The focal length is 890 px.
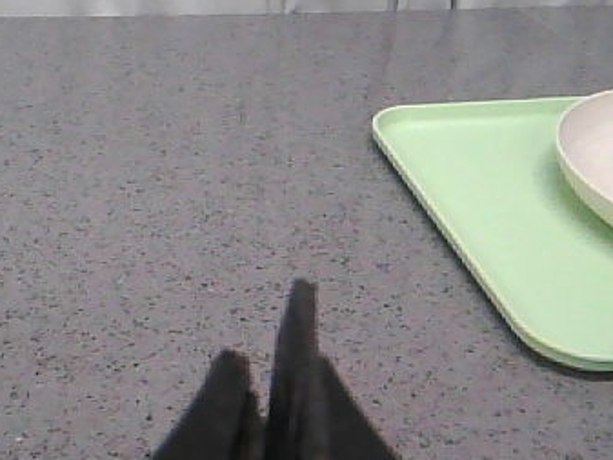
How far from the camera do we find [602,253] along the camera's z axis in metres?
0.489

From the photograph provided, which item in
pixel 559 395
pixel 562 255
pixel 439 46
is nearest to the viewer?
pixel 559 395

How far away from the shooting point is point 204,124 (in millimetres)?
600

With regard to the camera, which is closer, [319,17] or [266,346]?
[266,346]

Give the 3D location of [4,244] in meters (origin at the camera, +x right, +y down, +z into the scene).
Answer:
(-0.157, 0.008, 0.459)

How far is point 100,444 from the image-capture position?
0.347 m

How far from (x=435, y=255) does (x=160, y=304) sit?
150 millimetres

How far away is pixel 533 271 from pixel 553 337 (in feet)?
0.179

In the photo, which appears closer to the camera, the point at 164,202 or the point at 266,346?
the point at 266,346

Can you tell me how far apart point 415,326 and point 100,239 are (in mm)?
171

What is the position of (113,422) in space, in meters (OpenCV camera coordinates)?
(-0.077, 0.077, 0.356)

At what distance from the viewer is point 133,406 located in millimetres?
365

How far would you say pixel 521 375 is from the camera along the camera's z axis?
0.400 meters

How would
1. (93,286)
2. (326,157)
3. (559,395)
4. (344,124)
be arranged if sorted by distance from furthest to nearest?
(344,124), (326,157), (93,286), (559,395)

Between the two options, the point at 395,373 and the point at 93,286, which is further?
the point at 93,286

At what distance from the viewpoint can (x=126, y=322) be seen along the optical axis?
41.1 cm

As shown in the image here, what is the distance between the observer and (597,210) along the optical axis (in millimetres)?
497

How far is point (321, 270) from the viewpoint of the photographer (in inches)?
18.05

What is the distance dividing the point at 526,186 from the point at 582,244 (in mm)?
67

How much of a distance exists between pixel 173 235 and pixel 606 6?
591mm

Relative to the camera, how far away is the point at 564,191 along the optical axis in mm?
547

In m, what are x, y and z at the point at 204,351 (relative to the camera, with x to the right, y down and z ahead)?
(-0.046, 0.054, 0.398)

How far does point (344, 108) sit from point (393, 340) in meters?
0.265
